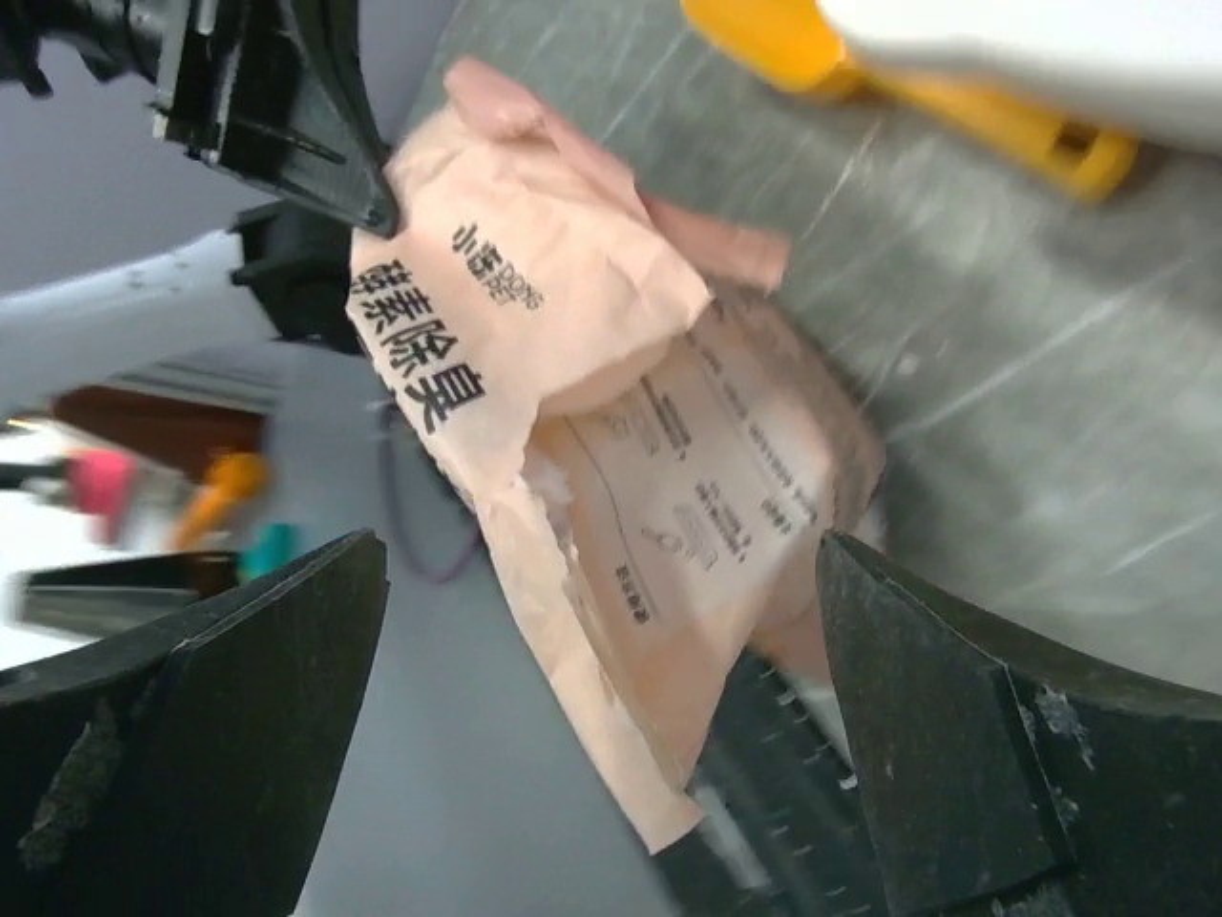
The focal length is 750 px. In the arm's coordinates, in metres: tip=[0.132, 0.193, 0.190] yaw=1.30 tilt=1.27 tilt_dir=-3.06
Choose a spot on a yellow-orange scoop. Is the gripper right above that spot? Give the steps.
Yellow-orange scoop: pixel (783, 39)
Going straight down, the gripper lands at: (986, 587)
Error right in the image ≈ -0.046 m
Error up in the image ≈ 0.239 m
Image right, in the arm's axes = (cos(yaw), sin(yaw)) = (cos(1.30), sin(1.30)) = (0.267, 0.964)
Image up, in the arm's axes = (-sin(yaw), cos(yaw)) = (-0.964, 0.267)
Move = error right × image right + error up × image up = -0.046 × (0.267, 0.964) + 0.239 × (-0.964, 0.267) = (-0.243, 0.019) m
Goal = tip + move = (0.132, 0.193) + (-0.243, 0.019) = (-0.111, 0.212) m
Length of the move = √((-0.243)² + 0.019²) = 0.244 m
Lined up (within 0.02 m)? 0.244 ≥ 0.02, so no
